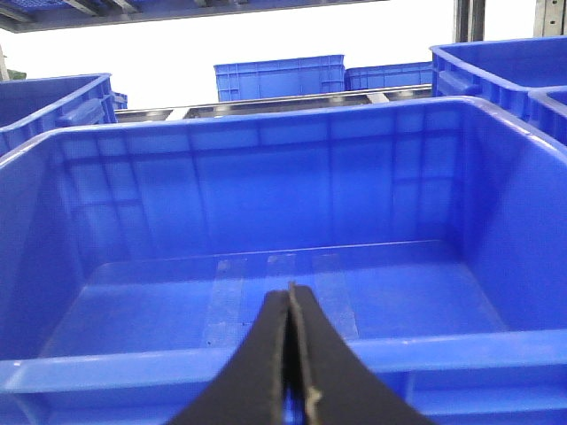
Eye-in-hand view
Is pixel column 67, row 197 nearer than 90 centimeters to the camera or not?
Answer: yep
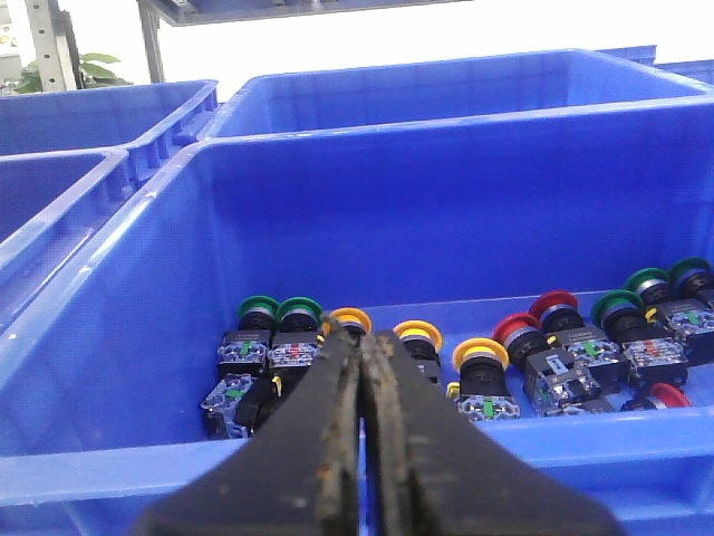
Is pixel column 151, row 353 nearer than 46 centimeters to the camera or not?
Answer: yep
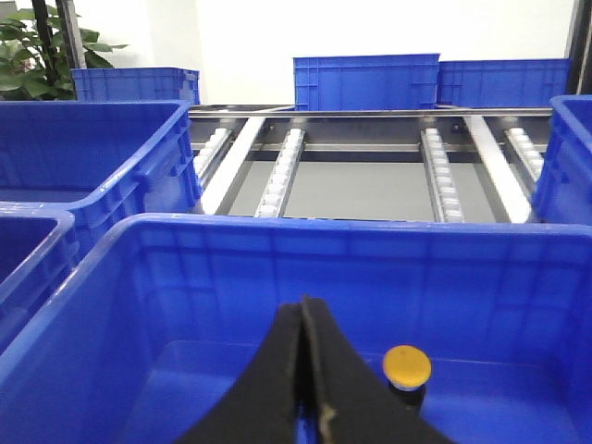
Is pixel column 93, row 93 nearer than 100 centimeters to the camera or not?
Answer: nope
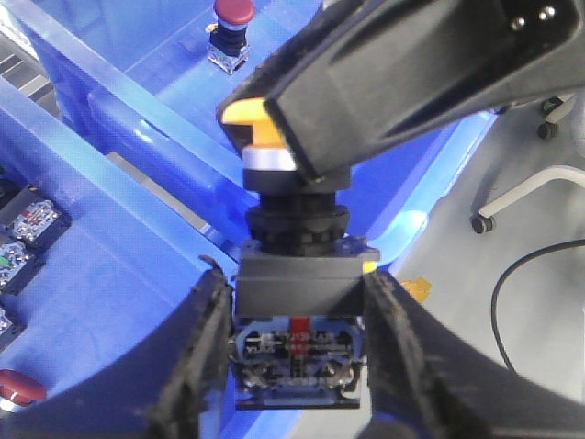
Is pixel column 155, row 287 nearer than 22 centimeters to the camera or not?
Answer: nope
